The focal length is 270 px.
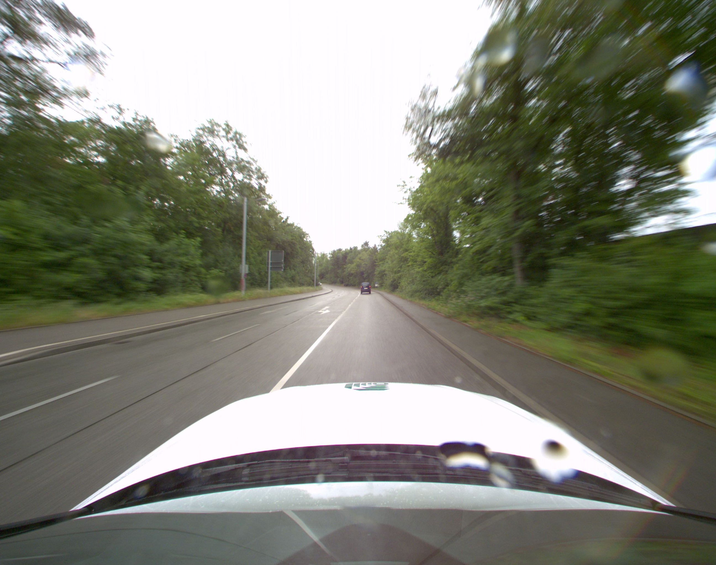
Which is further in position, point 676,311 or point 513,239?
point 513,239

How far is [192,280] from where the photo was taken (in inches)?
743

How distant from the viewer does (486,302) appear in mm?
9030

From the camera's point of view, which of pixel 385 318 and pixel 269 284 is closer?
pixel 385 318

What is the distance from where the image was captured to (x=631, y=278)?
17.2 feet

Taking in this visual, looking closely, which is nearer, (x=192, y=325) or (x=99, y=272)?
(x=192, y=325)

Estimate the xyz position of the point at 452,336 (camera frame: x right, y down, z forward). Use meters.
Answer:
(2.27, 1.39, 6.77)

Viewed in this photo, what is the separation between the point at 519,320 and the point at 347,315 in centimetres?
738

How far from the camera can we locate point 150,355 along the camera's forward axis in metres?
5.77

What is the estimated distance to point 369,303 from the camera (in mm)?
21848

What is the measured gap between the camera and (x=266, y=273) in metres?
32.9

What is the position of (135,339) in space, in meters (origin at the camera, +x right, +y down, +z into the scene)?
(-6.53, 1.67, 7.70)

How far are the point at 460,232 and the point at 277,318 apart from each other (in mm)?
12100

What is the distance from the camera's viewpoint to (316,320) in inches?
444

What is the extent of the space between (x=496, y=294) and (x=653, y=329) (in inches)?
238

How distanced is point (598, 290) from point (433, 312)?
6.99m

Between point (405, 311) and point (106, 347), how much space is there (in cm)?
1077

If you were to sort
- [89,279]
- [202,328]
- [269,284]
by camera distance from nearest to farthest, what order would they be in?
[202,328] → [89,279] → [269,284]

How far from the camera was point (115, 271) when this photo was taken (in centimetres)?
1226

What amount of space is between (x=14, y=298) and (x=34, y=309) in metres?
1.66

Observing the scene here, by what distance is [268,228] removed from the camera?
40311 mm

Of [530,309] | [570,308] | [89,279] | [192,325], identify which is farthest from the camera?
[89,279]

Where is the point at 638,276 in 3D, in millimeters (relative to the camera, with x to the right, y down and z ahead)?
(5328, -93, 5179)
